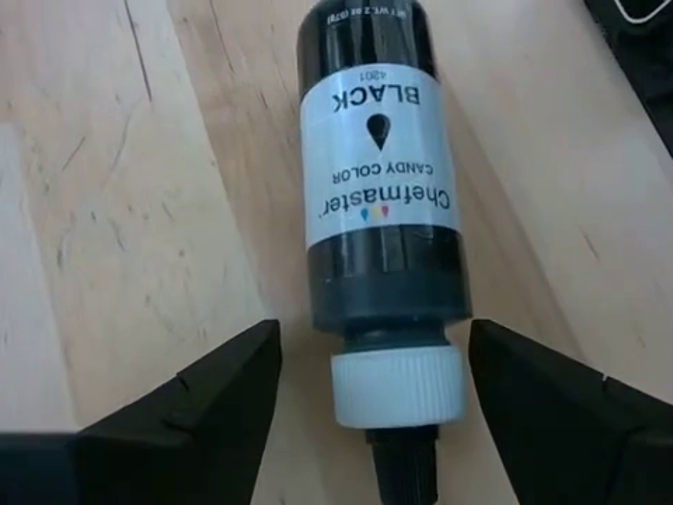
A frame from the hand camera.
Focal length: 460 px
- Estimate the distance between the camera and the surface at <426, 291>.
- around 8.7 cm
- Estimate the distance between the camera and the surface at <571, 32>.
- around 15.8 cm
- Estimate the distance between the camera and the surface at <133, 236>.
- around 11.1 cm
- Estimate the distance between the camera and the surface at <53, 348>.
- around 10.1 cm
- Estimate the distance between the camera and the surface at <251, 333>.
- around 9.6 cm
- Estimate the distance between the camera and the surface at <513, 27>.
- around 15.4 cm
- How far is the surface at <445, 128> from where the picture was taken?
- around 10.2 cm
